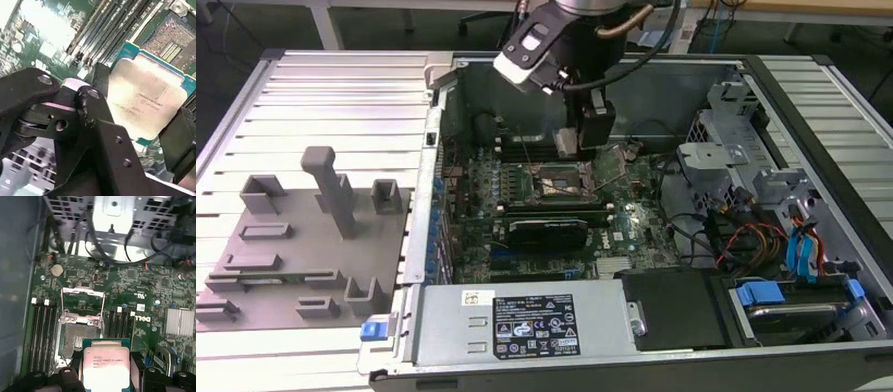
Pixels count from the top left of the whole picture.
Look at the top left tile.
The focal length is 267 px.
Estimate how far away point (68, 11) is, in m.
0.236
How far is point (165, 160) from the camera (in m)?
0.140
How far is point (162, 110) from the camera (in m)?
0.145
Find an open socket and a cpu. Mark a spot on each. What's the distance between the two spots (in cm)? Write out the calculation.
Open socket: at (180, 41), depth: about 24.5 cm
Cpu: at (144, 102), depth: about 14.3 cm
Difference in the image plane: about 7.4 cm
Depth difference = 24.5 - 14.3 = 10.2 cm
Straight-line distance = sqrt(difference in the image plane^2 + depth difference^2) = sqrt(7.4^2 + 10.2^2) = 12.6 cm
